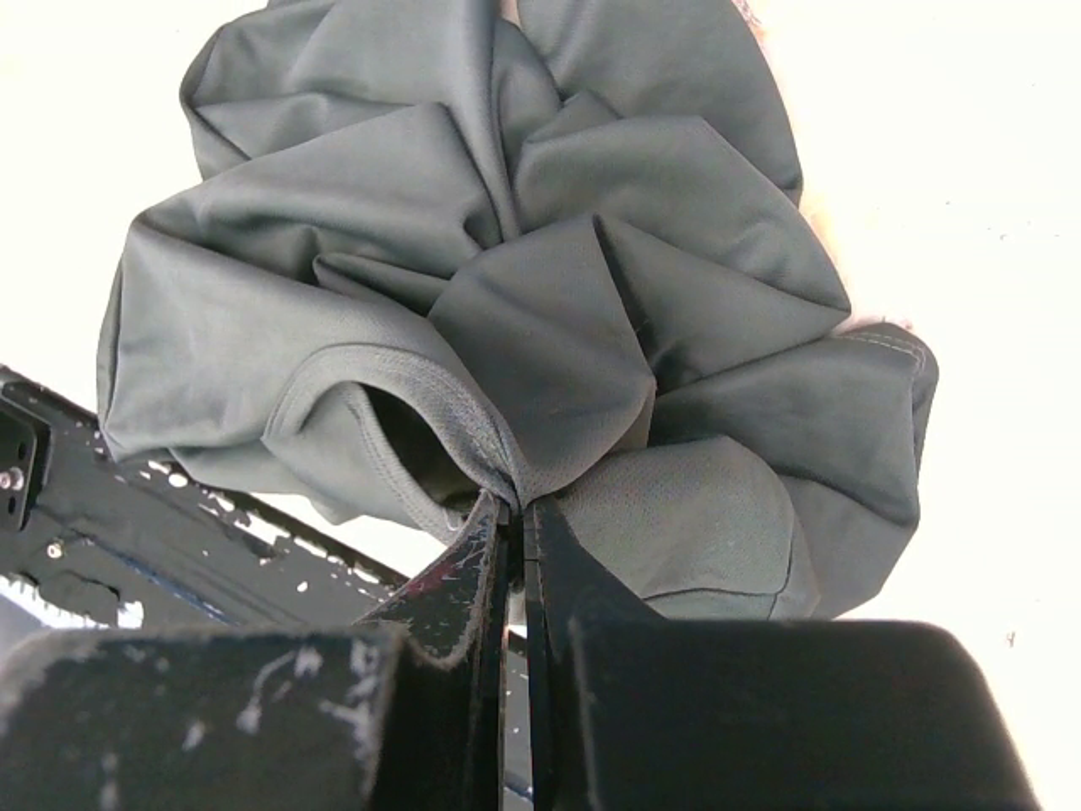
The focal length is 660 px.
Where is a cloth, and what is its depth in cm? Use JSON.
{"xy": [478, 254], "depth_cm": 22.0}
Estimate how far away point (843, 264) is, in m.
0.24
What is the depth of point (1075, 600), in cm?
22.6
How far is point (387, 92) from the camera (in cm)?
26.1
